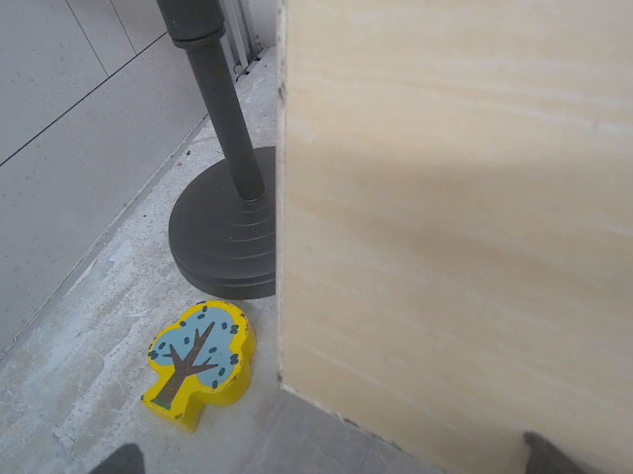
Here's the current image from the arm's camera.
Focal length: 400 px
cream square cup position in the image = cream square cup not visible
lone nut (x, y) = no lone nut visible
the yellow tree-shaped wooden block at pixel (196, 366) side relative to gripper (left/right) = left
